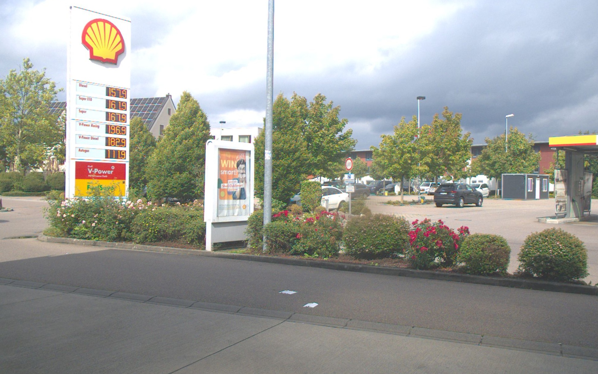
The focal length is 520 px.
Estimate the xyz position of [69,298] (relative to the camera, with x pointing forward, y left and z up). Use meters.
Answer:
(7.49, 3.32, -1.54)

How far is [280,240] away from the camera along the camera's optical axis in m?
11.6

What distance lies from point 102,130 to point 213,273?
9975 mm

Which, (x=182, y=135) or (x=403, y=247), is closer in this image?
(x=403, y=247)

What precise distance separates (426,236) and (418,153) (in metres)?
33.2

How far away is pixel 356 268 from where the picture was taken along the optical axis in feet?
32.0

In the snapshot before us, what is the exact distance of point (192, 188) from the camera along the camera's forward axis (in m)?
32.2

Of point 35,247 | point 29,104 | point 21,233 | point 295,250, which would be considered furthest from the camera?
point 29,104

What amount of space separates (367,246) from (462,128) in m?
35.3

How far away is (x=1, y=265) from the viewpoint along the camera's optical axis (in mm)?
10454

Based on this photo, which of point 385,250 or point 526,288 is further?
point 385,250

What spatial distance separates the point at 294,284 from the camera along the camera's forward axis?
330 inches

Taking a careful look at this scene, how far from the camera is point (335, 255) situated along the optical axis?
10.8 meters

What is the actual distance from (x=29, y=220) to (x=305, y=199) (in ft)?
40.7

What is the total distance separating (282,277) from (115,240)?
6993 millimetres

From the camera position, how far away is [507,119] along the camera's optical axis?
53.3 meters

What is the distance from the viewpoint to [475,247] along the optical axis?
8946 mm

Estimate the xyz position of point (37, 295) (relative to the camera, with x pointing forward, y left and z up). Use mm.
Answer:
(7784, 3927, -1545)

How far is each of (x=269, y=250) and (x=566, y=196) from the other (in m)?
18.3

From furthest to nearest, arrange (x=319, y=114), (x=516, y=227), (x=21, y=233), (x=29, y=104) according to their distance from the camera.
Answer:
(x=29, y=104), (x=319, y=114), (x=516, y=227), (x=21, y=233)

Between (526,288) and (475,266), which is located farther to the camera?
(475,266)

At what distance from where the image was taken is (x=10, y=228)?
64.9 feet

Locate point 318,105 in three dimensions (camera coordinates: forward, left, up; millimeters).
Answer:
(33061, -1271, 5014)
